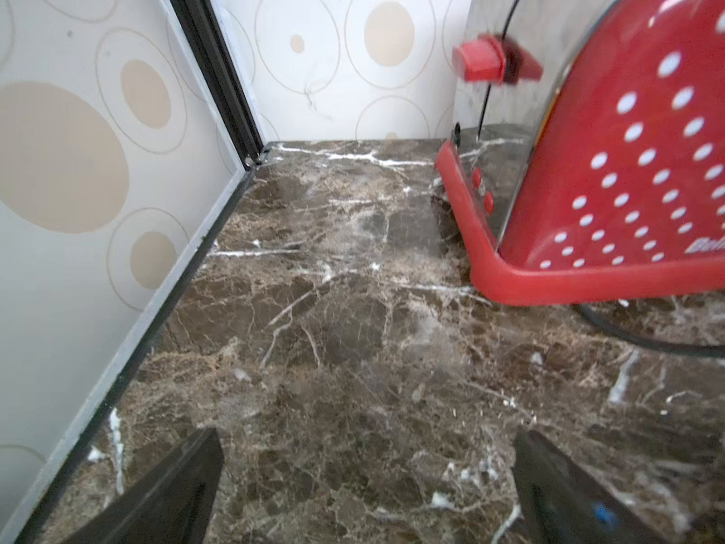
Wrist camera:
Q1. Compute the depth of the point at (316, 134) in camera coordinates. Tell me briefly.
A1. The range from the camera to the point at (316, 134) is 44.4cm.

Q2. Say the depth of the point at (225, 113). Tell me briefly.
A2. Along the camera's viewing axis, the point at (225, 113) is 40.9cm out.

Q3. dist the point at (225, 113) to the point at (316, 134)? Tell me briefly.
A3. The point at (316, 134) lies at a distance from the point at (225, 113) of about 12.2cm.

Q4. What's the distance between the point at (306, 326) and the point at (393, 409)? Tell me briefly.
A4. The actual distance between the point at (306, 326) and the point at (393, 409) is close to 9.0cm.

